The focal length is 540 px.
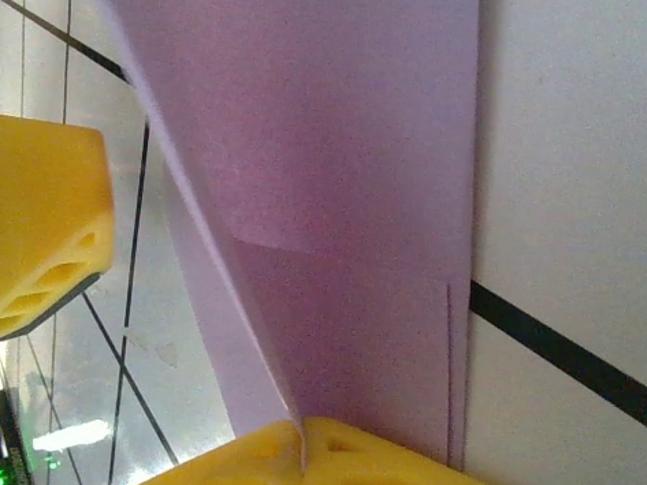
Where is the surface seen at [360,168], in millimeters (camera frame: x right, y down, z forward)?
(6, -11, 84)

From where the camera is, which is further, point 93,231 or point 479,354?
point 93,231

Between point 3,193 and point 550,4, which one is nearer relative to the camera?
point 550,4

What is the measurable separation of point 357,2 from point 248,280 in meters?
0.05

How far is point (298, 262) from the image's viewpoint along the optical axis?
95 millimetres

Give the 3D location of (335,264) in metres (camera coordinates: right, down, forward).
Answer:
(0.002, 0.004, 0.090)

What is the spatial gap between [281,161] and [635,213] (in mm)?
53

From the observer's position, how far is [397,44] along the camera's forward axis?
0.250 feet

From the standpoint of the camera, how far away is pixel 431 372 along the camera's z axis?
0.263 feet

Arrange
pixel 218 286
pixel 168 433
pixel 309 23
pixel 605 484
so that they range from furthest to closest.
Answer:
1. pixel 168 433
2. pixel 218 286
3. pixel 309 23
4. pixel 605 484

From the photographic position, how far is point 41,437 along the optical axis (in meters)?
0.33

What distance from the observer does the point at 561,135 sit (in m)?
0.06

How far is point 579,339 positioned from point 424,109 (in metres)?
0.04

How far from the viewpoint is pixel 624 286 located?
2.37 inches

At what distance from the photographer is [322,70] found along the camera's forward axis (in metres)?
0.08

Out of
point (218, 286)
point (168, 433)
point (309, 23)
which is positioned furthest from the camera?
point (168, 433)

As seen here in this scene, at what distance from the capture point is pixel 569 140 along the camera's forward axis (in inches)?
2.51

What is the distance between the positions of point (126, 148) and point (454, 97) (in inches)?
5.31

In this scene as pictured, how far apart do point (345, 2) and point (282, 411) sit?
7.7cm

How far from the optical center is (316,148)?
8.8 centimetres

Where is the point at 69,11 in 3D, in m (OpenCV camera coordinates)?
(-0.108, -0.098, 0.223)
